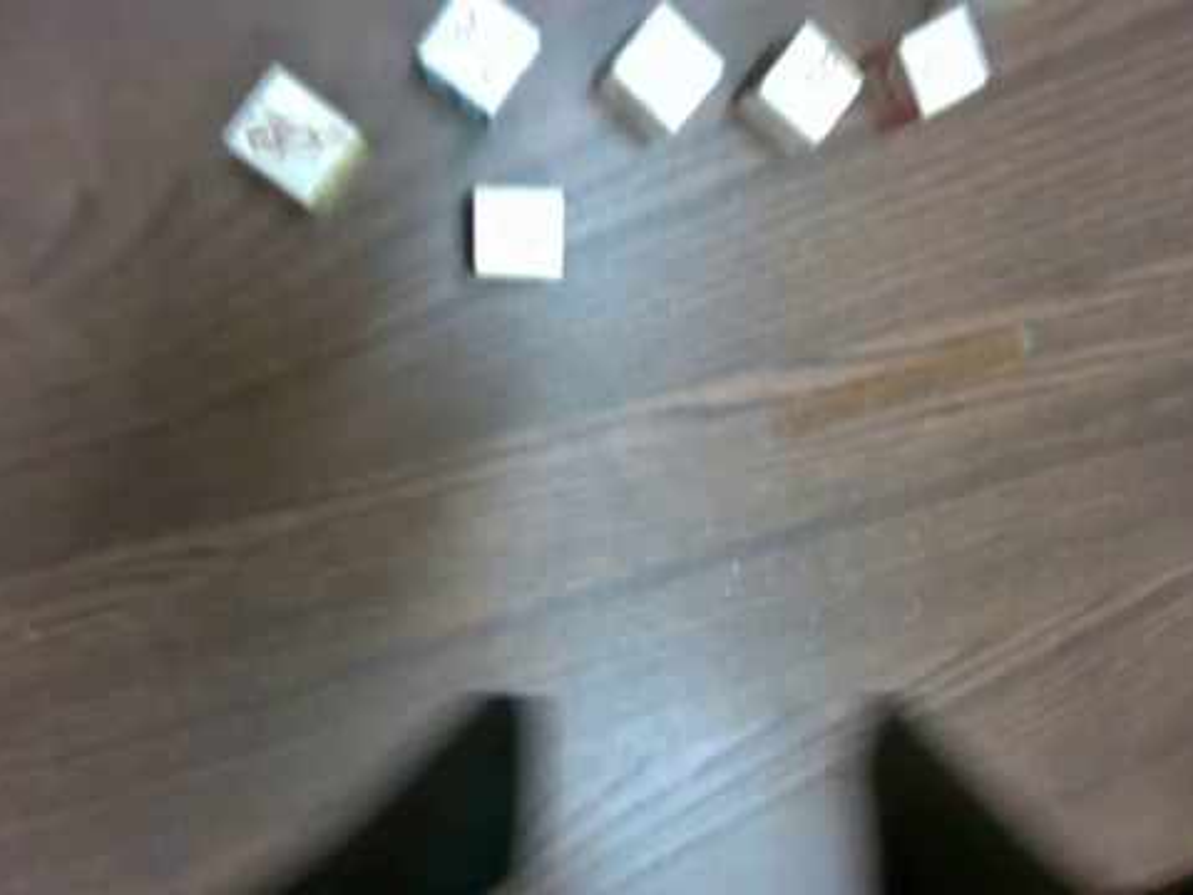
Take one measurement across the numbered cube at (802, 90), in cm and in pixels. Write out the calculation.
True span ~ 3.2 cm
Edges: (770, 62), (837, 122)
Span in pixels = sqrt((837 - 770)**2 + (122 - 62)**2) = 90 px
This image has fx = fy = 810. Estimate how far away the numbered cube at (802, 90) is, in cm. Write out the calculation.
Distance = focal length * true span / span in pixels = 810 * 3.2 / 90 = 28.8 cm
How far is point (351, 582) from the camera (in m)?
0.319
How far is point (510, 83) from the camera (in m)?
0.268
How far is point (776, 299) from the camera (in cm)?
33.9
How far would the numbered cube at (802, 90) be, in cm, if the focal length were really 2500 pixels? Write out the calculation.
Distance = focal length * true span / span in pixels = 2500 * 3.2 / 90 = 88.9 cm
